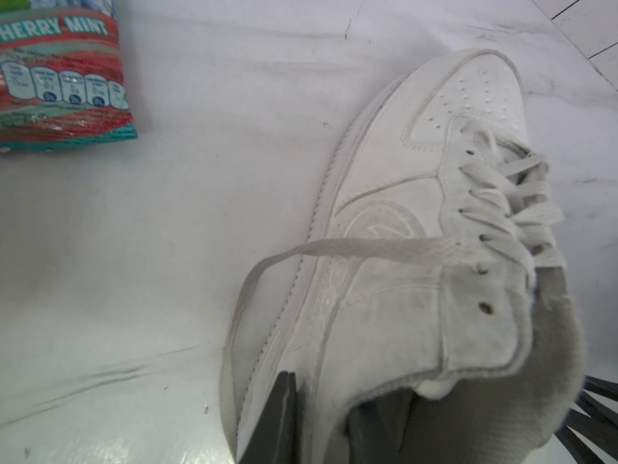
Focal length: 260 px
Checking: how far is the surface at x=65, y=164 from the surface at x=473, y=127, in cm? Best guess: 20.5cm.
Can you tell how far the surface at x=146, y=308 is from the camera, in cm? Roughly 12.4cm.
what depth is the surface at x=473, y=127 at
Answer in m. 0.146m.
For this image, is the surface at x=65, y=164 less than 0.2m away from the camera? Yes
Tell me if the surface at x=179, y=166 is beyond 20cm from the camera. No
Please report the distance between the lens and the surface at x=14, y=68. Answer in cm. It's roughly 9.8cm from the lens.
